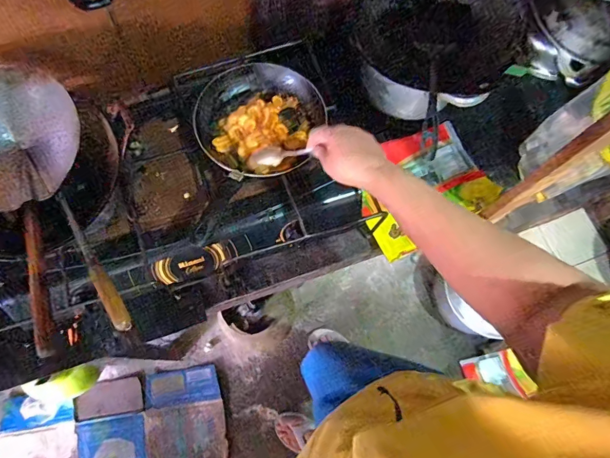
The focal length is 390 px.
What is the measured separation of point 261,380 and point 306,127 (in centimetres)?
91.0

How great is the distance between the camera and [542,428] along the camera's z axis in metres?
0.230

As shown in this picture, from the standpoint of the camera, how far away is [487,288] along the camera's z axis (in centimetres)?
43.7

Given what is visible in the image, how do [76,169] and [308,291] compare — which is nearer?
[76,169]

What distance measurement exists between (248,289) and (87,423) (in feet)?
2.856

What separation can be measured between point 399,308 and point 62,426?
3.915 feet

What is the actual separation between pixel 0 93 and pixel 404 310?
1.286 m

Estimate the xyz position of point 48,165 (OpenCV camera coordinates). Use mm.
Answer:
(-449, -109, 624)

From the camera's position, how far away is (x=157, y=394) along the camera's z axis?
4.103 feet

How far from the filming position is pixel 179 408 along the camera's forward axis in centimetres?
125.3

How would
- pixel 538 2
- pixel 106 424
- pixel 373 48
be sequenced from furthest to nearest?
pixel 106 424, pixel 538 2, pixel 373 48

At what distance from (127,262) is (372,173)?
46.0 centimetres

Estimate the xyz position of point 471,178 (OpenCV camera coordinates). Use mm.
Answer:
(347, -107, 899)

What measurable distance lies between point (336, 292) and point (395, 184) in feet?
3.069

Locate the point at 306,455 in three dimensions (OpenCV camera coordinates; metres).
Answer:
(-0.002, 0.278, 0.476)

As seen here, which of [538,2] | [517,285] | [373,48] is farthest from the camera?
[538,2]

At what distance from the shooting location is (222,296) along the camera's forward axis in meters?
0.789

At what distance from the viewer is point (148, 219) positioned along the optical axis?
690 millimetres

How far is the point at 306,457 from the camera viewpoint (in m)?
0.474

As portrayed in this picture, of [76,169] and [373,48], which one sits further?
[373,48]

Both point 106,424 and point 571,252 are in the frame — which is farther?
point 571,252

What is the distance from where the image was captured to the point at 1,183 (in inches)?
23.72

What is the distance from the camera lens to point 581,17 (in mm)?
951
